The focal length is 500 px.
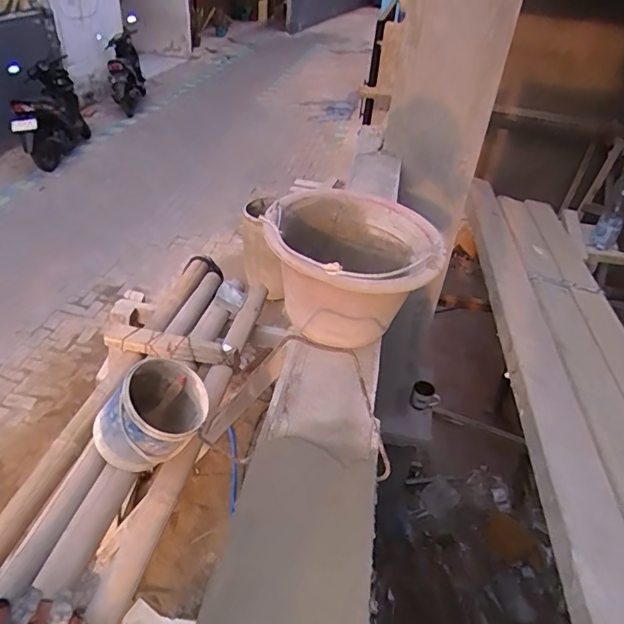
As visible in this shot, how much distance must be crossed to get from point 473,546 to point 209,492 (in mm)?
1195

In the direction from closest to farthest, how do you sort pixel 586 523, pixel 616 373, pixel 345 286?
pixel 345 286, pixel 586 523, pixel 616 373

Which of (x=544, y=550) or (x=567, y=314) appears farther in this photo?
(x=544, y=550)

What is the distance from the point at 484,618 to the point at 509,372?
4.067 feet

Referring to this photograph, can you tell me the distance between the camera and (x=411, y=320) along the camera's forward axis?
1.65 m

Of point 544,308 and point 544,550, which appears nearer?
point 544,308

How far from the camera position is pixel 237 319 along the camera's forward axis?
1.46 metres

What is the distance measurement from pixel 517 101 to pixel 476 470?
1.82 m

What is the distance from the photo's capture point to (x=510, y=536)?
2.09m

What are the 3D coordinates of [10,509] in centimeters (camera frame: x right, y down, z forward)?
(-57.1, 37.4, 94.1)

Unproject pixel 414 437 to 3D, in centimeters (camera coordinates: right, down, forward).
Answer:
(38.3, 46.8, 185.4)

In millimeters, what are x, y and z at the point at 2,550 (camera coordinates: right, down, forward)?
(-556, 429, 892)

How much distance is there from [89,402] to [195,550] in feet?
4.54

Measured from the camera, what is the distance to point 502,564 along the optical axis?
6.525 ft

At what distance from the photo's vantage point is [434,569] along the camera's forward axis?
6.574ft

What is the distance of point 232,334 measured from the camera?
1451 mm

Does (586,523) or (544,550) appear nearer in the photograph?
(586,523)

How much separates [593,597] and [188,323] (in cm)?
115.3

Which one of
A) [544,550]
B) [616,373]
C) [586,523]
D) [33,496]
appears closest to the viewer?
[586,523]

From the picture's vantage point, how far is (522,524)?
2162mm

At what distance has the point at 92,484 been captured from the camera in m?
1.01

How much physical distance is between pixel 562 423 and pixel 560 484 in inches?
6.36

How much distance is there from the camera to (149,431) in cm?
93.1
